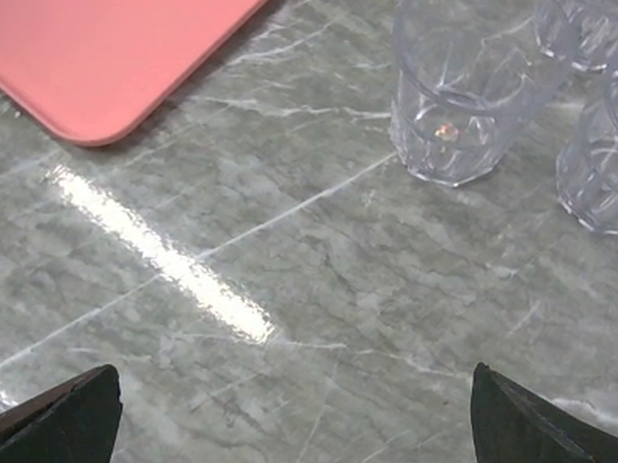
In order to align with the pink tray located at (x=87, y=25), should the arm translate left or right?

Left.

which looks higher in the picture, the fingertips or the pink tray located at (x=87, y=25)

The pink tray located at (x=87, y=25).

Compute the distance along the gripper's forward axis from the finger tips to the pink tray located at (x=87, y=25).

30.5 centimeters.

